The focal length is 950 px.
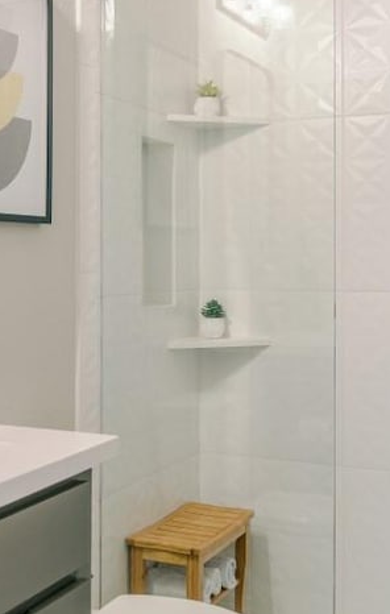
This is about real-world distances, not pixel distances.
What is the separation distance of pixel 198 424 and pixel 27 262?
792mm

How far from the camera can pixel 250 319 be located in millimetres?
2543

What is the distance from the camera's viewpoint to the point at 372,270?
9.77ft

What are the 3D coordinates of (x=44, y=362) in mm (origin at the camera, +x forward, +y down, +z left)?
(2312, 137, 370)

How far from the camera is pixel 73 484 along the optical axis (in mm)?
1498

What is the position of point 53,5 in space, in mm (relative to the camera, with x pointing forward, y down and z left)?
(2296, -743, 349)

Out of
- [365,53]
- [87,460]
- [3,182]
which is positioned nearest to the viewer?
[87,460]

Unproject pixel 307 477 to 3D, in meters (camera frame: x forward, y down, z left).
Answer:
(2.55, 0.45, -0.30)

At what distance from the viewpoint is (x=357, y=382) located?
3006 millimetres

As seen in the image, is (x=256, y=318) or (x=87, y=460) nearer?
(x=87, y=460)

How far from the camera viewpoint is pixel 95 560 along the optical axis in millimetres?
2479

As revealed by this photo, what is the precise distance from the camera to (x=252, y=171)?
2.50 m

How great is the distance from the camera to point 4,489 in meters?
1.26

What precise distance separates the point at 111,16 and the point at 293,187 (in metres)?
0.68

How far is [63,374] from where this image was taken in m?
2.40

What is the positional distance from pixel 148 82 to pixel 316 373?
35.5 inches

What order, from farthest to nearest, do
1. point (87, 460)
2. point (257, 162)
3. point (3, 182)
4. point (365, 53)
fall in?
point (365, 53), point (257, 162), point (3, 182), point (87, 460)

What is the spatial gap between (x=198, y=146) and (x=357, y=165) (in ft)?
2.18

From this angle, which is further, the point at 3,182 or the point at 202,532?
the point at 202,532

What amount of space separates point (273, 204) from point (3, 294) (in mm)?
772

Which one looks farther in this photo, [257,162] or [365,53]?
[365,53]

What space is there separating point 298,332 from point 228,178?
0.45 metres

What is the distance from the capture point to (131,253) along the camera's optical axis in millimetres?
2554
